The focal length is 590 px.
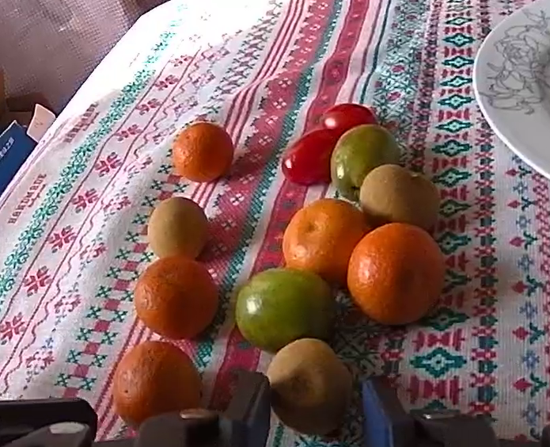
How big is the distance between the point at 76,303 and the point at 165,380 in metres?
0.09

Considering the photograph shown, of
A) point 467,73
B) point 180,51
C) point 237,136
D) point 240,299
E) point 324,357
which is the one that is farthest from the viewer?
point 180,51

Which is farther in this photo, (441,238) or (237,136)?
(237,136)

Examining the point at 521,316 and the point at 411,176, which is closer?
the point at 521,316

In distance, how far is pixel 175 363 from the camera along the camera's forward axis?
0.18 metres

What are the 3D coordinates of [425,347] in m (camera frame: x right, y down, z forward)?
(0.047, 0.039, 0.179)

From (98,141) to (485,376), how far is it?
0.27m

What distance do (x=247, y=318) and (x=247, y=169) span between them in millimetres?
111

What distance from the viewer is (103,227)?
0.28m

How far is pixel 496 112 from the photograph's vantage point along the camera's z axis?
229 mm

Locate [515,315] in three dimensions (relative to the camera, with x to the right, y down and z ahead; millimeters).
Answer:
(77, 29, 177)

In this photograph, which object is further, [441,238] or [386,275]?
[441,238]

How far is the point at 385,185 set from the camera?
0.21m

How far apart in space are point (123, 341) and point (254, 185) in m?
0.10

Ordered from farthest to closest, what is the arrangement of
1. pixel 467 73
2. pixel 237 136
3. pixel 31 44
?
pixel 31 44
pixel 237 136
pixel 467 73

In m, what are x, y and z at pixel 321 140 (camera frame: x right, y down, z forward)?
(0.020, -0.036, 0.256)

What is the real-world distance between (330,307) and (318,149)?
9.0cm

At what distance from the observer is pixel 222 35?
411mm

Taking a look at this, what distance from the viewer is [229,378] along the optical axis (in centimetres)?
19.8

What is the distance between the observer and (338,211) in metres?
0.20

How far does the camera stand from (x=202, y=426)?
99mm

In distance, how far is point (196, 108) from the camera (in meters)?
0.34
